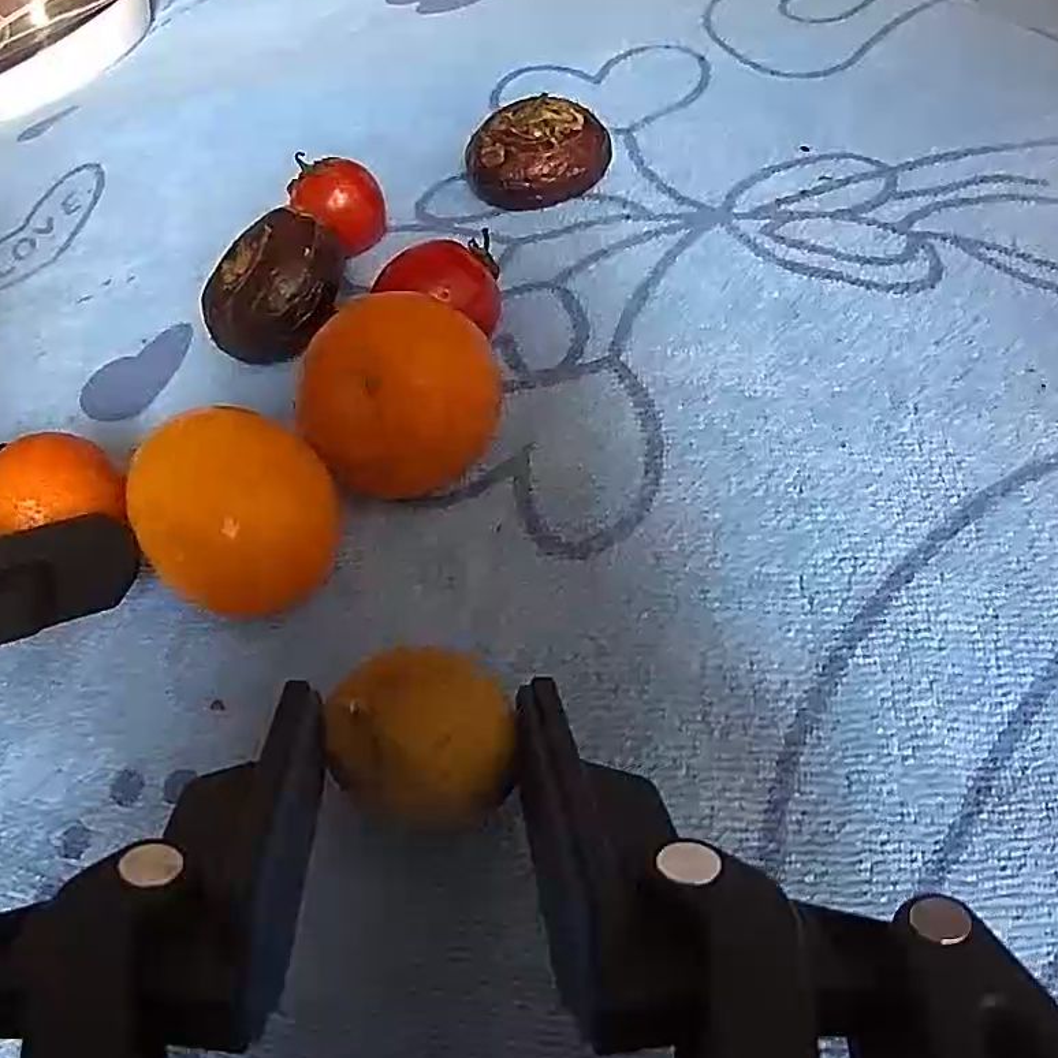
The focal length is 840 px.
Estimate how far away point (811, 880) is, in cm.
10.4
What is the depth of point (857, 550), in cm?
13.6
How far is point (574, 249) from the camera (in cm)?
20.7
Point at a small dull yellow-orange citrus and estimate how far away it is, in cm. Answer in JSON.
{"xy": [421, 734], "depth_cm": 10.8}
